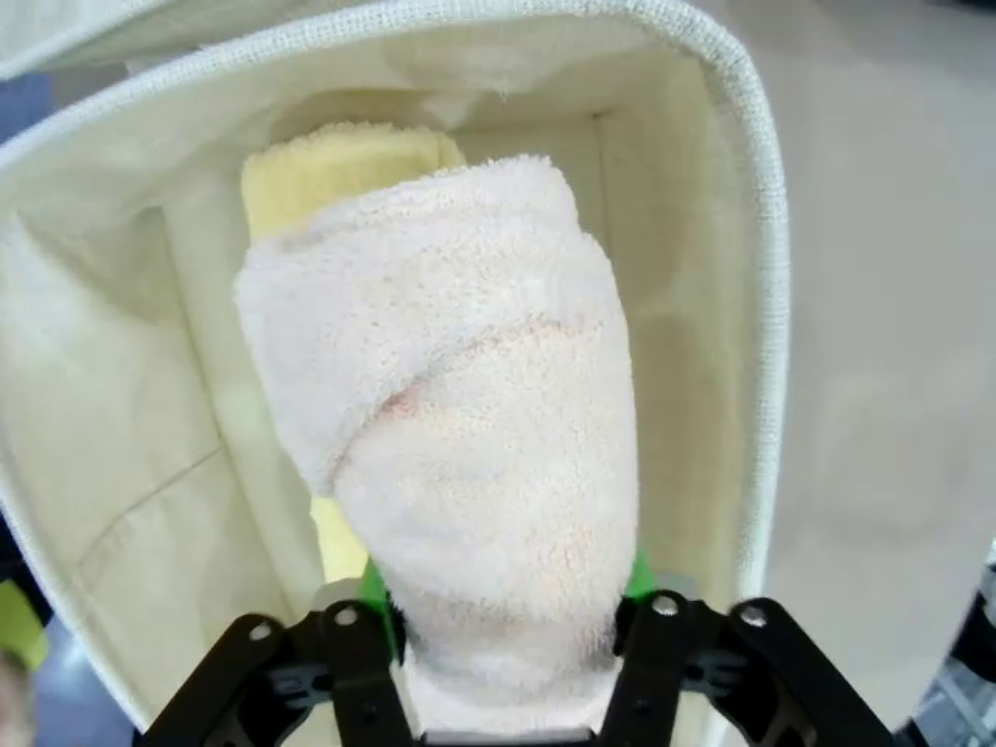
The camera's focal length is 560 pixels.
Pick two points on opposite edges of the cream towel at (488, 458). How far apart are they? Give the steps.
Real size: about 6.2 cm
Edges: (341, 503), (633, 415)
Apparent size = sqrt((633 - 341)^2 + (503 - 415)^2) = 305 px
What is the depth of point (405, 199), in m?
0.102
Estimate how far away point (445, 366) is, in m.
0.099
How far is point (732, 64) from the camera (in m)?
0.092
